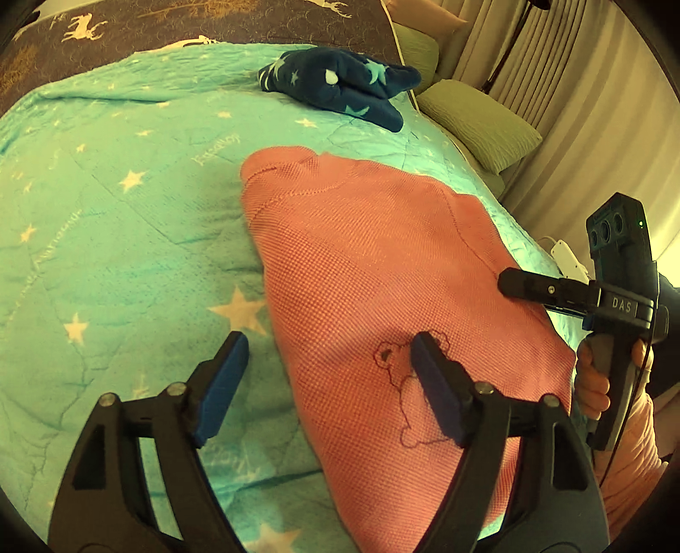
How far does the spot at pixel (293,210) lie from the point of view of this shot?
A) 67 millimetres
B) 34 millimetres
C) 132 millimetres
C)
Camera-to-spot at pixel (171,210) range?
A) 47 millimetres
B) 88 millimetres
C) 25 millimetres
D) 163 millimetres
D)
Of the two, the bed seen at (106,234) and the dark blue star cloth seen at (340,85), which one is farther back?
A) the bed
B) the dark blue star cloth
B)
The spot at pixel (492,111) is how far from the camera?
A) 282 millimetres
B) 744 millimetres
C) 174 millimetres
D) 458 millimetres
B)
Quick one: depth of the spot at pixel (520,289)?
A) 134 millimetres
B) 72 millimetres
A)
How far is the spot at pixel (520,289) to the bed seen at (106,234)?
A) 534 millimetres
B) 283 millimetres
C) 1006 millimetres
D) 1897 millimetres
B)
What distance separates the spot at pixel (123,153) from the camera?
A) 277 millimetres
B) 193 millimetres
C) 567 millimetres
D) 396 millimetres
B)
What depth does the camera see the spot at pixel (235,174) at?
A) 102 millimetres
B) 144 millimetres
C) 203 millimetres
C)
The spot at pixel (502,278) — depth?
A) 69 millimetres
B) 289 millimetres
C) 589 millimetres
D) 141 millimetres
D)
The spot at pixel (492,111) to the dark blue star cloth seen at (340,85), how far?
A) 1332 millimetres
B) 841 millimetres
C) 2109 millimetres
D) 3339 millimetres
B)
